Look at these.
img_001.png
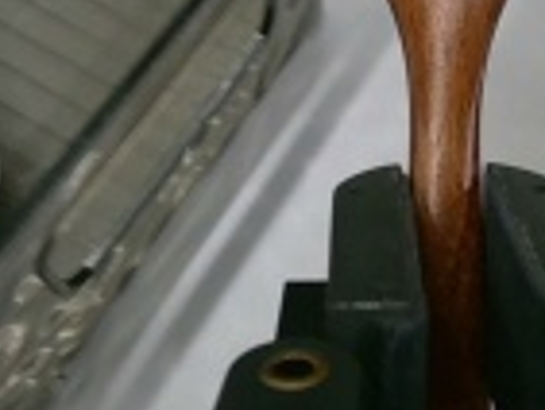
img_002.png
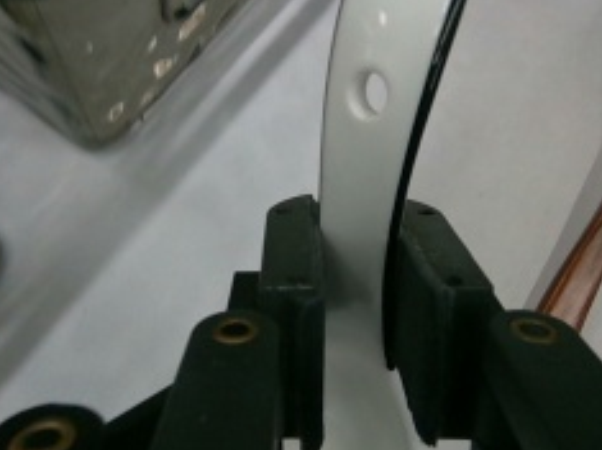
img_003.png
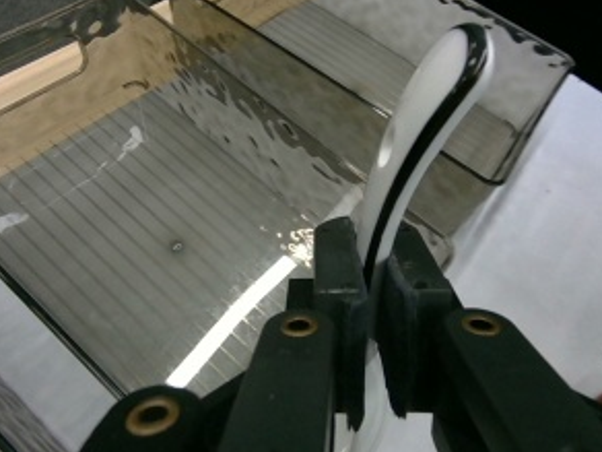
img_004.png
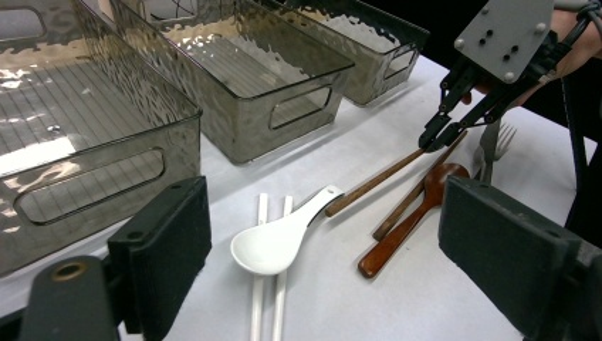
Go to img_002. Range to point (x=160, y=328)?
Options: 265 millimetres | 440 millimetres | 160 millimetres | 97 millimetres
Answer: 160 millimetres
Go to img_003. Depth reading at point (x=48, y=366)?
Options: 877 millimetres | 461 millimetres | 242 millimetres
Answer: 242 millimetres
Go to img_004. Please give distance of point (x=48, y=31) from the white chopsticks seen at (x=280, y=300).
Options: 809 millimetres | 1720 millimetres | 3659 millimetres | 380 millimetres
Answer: 380 millimetres
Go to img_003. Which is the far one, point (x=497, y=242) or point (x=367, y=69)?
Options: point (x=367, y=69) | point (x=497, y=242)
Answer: point (x=367, y=69)
